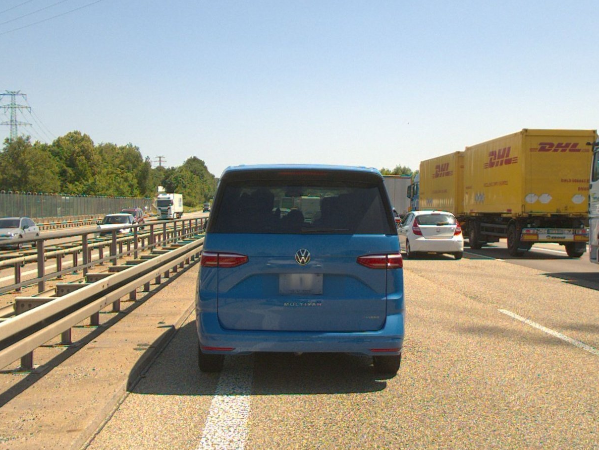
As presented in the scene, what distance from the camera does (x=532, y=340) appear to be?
948 centimetres

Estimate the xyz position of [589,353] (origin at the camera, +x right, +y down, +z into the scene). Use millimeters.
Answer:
(3101, 1310, 8634)

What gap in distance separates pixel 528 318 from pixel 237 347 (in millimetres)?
6053

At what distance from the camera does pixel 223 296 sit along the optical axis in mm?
6841

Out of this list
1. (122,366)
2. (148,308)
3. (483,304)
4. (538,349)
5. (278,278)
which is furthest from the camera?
(483,304)

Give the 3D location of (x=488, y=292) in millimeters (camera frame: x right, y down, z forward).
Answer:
(3547, 1208, 15104)

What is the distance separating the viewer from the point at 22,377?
6.69 metres

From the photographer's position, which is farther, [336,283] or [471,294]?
[471,294]

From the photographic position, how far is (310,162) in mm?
7515

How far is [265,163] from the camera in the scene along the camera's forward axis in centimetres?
745

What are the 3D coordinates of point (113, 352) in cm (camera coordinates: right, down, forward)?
(-186, 120, 798)

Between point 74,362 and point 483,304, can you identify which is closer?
point 74,362

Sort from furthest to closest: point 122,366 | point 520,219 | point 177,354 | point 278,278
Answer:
point 520,219 > point 177,354 > point 122,366 > point 278,278

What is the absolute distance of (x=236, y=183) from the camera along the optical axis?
6875 millimetres

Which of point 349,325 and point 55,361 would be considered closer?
point 349,325

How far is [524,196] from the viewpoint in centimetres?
2638

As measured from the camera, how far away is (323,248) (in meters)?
6.80

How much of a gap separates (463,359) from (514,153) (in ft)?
65.8

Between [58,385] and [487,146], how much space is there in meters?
25.9

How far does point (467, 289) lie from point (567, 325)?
4.76m

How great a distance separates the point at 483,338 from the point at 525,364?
1612 mm

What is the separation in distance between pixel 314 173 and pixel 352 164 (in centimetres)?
59

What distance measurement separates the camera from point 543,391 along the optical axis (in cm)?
684
